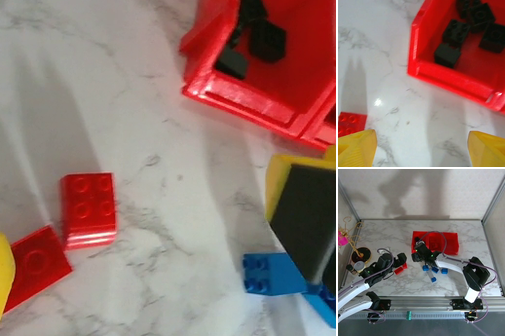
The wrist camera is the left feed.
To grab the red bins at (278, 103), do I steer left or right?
right
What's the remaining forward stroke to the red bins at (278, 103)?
23.0 cm
